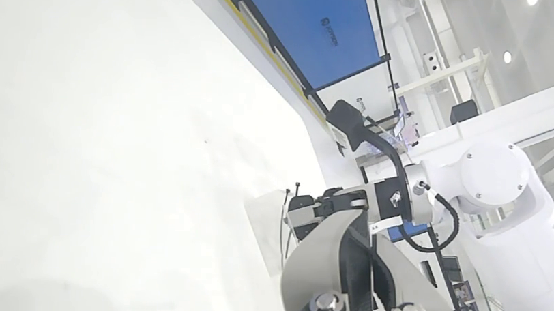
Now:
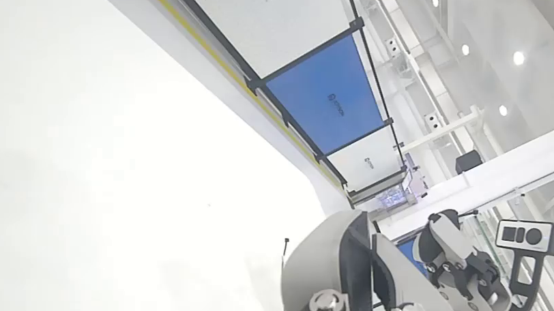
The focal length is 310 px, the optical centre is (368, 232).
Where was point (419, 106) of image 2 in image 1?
[419, 42]
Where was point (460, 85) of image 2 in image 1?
[466, 21]
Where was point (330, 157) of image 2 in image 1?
[320, 93]
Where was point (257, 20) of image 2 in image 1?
out of view
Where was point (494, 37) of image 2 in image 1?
out of view
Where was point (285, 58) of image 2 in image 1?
out of view
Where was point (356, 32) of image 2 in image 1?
out of view
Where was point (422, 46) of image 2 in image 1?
out of view
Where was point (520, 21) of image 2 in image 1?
out of view
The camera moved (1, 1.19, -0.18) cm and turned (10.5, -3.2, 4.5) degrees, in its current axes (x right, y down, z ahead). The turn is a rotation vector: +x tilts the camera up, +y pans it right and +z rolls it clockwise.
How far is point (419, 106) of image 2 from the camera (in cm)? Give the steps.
Same point in image 1: (419, 42)
Lens distortion: small
Corrected for the turn = (419, 42) rotated by (-10.5, 3.2, -4.5) degrees = (420, 108)
Shift in y = 108 - 106 = 2 px, too small to triangulate
Depth ≈ 538.7 cm
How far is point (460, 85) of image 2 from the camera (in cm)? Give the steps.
Same point in image 1: (466, 21)
Lens distortion: small
Corrected for the turn = (466, 21) rotated by (-10.5, 3.2, -4.5) degrees = (461, 86)
Shift in x = 461 - 460 = 1 px, too small to triangulate
Depth ≈ 538.0 cm
